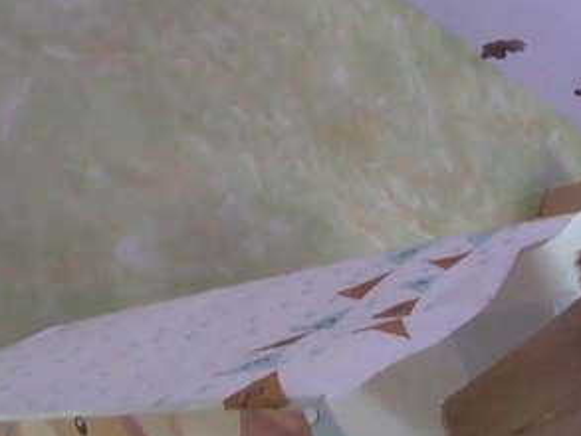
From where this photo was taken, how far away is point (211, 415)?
15.8 cm
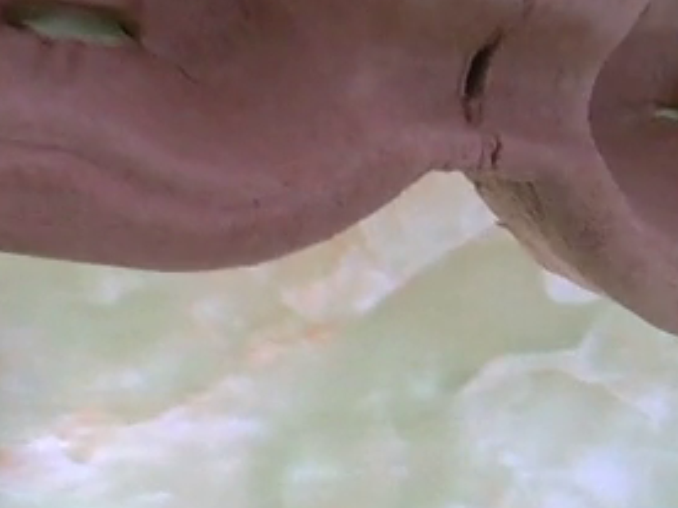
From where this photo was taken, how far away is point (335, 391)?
19.3 cm
